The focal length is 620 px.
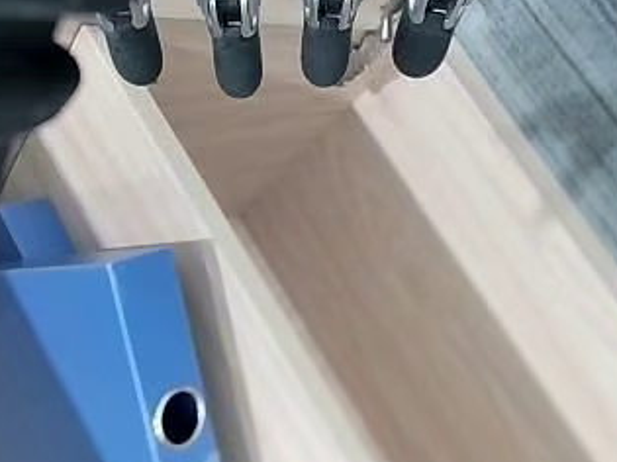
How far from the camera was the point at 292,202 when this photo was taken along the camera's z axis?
74.4 centimetres

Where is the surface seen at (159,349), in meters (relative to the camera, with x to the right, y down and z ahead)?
(-0.072, 0.058, 0.294)

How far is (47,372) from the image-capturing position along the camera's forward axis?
1.083ft

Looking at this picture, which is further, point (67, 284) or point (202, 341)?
point (202, 341)

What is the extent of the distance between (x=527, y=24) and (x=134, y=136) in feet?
1.461

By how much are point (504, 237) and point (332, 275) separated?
0.197 meters

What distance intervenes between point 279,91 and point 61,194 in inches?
8.53

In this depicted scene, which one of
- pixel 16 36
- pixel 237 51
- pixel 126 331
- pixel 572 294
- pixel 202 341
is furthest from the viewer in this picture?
pixel 572 294

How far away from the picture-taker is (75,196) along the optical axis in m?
0.399

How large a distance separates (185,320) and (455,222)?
1.333 feet

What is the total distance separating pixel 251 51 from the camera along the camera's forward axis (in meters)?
0.179

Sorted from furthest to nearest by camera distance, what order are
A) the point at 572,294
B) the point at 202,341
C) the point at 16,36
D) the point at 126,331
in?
the point at 572,294
the point at 202,341
the point at 126,331
the point at 16,36

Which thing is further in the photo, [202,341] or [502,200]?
[502,200]

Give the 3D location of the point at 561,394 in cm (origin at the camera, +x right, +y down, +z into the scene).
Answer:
(23.5, 15.5, 64.3)

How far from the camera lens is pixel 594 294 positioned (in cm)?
60.9

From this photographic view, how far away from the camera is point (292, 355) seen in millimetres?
336

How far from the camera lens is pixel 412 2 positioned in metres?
0.154

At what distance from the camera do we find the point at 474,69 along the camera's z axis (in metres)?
0.652

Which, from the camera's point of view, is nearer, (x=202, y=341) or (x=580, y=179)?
(x=202, y=341)

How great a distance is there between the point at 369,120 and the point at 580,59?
0.650ft

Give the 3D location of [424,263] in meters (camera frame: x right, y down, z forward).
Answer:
(0.118, 0.033, 0.679)

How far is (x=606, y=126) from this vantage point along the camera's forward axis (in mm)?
624

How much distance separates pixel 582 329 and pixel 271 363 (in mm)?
389
